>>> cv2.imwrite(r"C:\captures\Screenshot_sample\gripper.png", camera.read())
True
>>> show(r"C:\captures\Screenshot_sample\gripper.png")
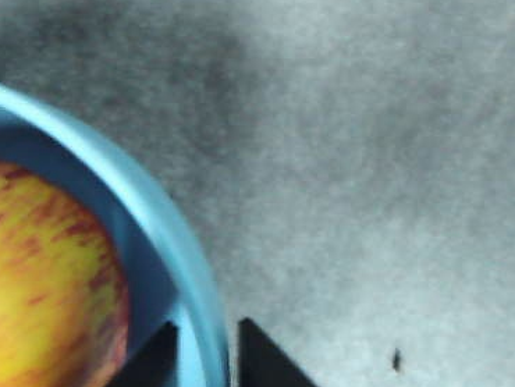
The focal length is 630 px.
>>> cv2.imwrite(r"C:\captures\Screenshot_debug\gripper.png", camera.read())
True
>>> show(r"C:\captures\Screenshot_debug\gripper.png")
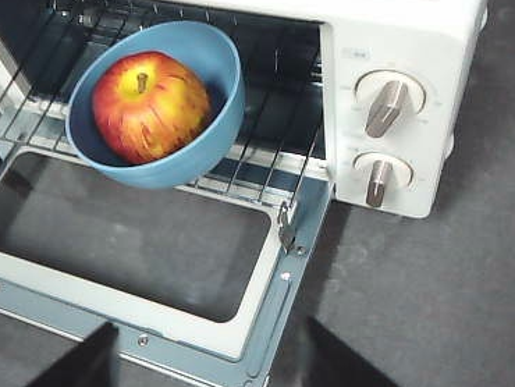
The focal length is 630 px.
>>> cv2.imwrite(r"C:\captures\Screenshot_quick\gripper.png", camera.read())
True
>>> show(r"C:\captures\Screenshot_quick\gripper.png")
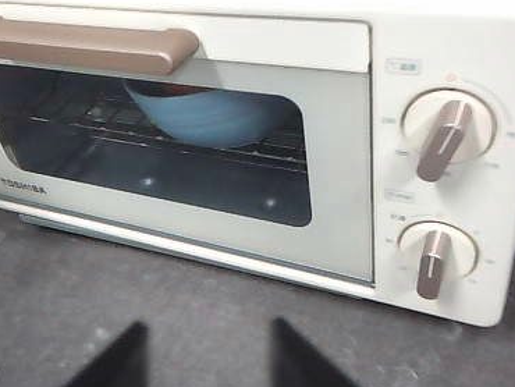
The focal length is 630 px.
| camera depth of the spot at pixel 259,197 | 38cm. |
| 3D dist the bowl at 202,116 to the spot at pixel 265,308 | 14cm. |
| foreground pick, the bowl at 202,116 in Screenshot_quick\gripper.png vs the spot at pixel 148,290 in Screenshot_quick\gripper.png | The bowl at 202,116 in Screenshot_quick\gripper.png. |
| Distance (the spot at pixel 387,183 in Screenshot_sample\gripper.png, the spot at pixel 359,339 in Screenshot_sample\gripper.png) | 4cm. |
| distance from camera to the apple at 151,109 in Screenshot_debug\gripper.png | 38cm. |
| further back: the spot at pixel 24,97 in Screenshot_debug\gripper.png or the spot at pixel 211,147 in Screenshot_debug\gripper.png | The spot at pixel 24,97 in Screenshot_debug\gripper.png. |
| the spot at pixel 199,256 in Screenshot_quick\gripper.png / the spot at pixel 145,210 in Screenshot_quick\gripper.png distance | 5cm. |
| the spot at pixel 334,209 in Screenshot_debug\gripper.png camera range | 49cm. |
